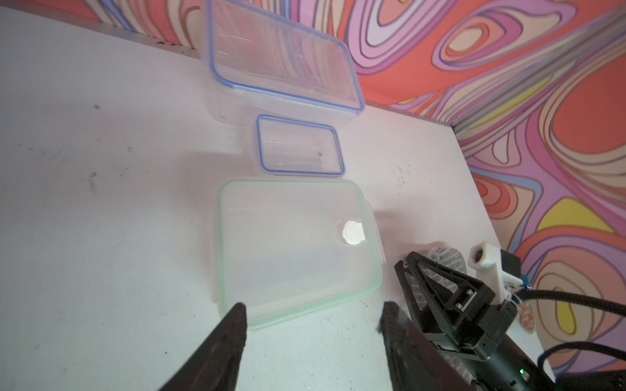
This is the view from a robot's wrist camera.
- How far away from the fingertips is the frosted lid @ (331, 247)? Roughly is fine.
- Roughly 169 mm.
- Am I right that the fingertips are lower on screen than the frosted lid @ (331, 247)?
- Yes.
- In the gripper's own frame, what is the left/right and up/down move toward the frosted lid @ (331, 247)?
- Right: 20 mm; down: 86 mm.
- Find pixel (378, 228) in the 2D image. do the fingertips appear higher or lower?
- Lower.
